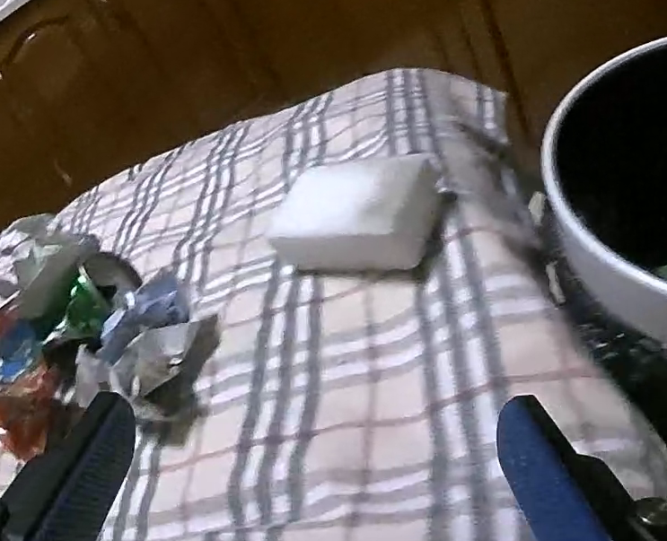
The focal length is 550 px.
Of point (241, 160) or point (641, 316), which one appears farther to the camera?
point (241, 160)

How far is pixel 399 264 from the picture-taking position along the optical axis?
24.0cm

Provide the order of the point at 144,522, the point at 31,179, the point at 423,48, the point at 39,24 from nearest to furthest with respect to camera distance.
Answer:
1. the point at 144,522
2. the point at 423,48
3. the point at 39,24
4. the point at 31,179

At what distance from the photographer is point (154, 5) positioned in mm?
1337

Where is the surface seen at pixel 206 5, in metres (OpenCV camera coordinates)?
(-0.351, -0.741, 1.404)

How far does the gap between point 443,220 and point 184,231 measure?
0.20 metres

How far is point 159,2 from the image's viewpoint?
133.9 cm

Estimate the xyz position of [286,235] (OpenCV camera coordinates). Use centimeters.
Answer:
(-2.2, -1.7, 26.6)

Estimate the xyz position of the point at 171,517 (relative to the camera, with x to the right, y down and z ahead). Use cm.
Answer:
(-6.4, 10.1, 20.3)

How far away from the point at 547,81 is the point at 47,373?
747 millimetres

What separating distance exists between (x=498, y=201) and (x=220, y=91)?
4.623ft

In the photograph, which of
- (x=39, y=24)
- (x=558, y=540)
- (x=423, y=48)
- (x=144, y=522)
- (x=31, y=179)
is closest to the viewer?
(x=558, y=540)

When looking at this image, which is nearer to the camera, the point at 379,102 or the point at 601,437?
the point at 601,437

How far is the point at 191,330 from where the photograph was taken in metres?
0.26

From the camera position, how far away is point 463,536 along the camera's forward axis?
0.14 m

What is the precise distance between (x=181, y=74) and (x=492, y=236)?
4.685ft

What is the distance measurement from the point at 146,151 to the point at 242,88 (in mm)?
337

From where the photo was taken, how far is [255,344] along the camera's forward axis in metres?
0.26

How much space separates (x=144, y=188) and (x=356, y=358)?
306 mm

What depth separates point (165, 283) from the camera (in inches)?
11.01

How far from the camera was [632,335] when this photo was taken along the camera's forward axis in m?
0.18

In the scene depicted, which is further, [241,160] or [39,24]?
[39,24]

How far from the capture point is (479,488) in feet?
0.51
